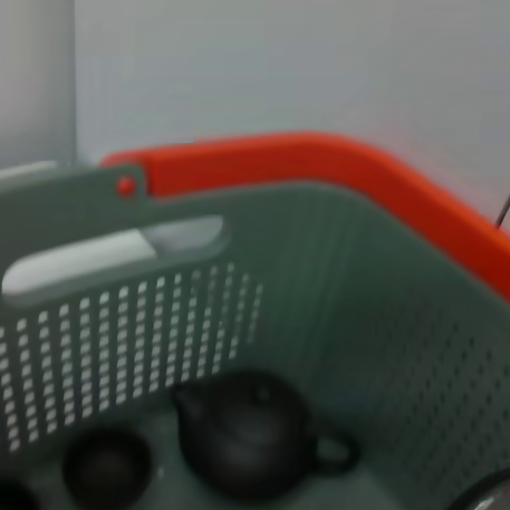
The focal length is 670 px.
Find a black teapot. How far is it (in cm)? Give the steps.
Position in the image: (248, 436)
Edge pixels: (252, 372), (281, 495)
Span in the image = √((281 - 252)² + (495 - 372)²) = 126 px
Physical span ≈ 7.3 cm
Distance = focal length × physical span / span in the image = 670 × 7.3 / 126 = 38.8 cm
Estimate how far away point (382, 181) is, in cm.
34.8
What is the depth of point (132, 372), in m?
0.386
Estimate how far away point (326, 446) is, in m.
0.424
